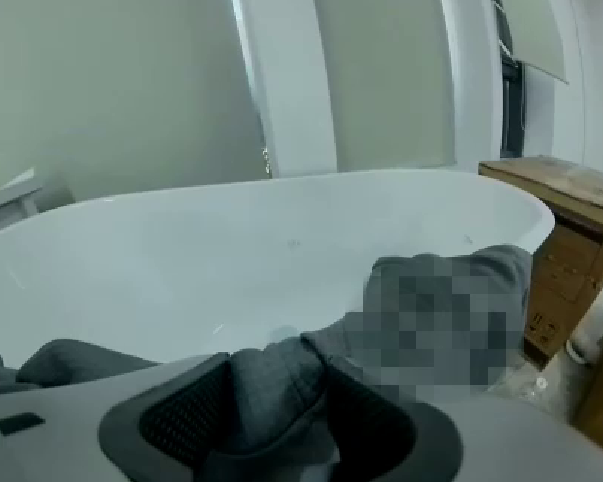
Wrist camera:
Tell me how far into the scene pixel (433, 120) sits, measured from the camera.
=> 92.7cm
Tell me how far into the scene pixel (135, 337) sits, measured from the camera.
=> 54.8cm
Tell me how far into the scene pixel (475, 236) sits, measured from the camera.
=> 57.4cm
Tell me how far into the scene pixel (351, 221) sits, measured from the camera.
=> 73.3cm
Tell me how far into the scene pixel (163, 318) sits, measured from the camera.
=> 60.2cm
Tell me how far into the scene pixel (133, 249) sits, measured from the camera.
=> 57.6cm
